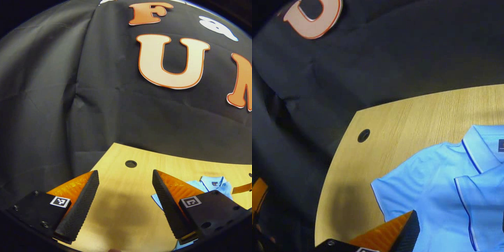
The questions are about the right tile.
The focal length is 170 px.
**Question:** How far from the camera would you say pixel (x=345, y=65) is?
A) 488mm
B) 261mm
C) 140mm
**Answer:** A

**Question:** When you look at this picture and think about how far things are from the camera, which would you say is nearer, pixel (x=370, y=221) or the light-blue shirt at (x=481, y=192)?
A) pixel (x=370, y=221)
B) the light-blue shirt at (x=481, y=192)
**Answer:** B

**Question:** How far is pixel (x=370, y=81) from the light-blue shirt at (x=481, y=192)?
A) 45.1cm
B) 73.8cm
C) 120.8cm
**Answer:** A

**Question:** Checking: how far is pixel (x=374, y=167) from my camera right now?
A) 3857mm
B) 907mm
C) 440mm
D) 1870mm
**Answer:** C

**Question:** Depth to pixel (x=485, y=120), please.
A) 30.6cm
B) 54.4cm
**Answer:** A

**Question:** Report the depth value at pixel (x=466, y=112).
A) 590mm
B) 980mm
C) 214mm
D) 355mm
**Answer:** D

